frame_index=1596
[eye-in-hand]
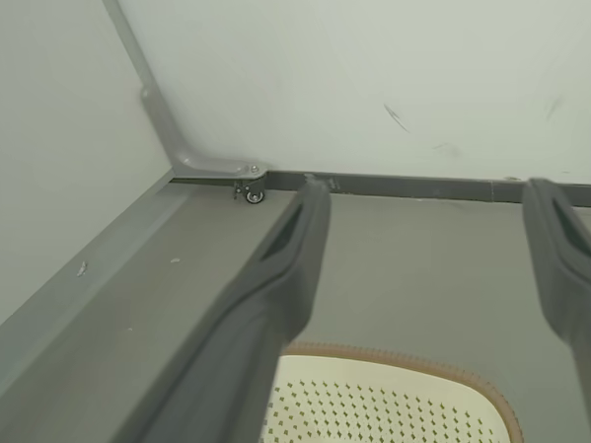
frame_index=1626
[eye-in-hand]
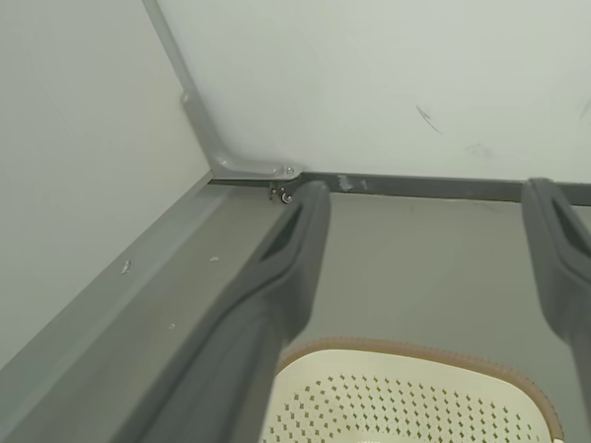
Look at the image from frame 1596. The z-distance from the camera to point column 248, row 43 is 0.88 meters.
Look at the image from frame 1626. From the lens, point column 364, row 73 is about 0.84 meters away.
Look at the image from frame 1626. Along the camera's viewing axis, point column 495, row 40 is 0.68 meters out.
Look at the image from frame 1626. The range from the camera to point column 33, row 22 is 0.80 meters.
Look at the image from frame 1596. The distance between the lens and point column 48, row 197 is 0.89 meters.
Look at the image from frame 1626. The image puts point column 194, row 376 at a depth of 0.07 meters.
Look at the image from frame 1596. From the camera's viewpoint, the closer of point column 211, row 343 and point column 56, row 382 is point column 211, row 343.
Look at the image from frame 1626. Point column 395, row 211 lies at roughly 0.94 meters from the camera.
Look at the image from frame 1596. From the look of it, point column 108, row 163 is 0.97 meters from the camera.
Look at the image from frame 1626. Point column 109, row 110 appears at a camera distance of 0.91 meters.
